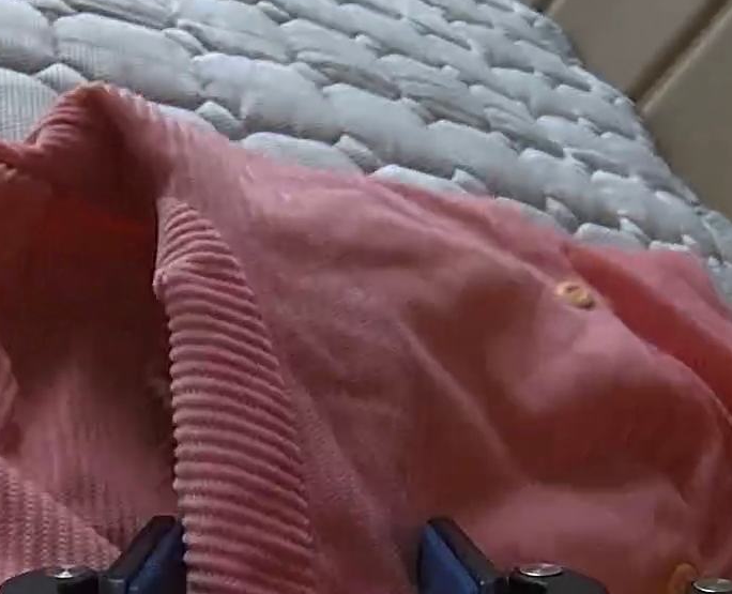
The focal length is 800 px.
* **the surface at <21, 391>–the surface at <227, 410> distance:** 5 cm.
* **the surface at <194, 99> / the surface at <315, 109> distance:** 7 cm.
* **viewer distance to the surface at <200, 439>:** 13 cm.
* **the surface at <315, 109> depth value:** 38 cm.
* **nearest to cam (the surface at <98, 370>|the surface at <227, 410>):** The surface at <227, 410>.
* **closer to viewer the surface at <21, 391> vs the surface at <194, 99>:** The surface at <21, 391>.
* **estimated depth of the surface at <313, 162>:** 34 cm.
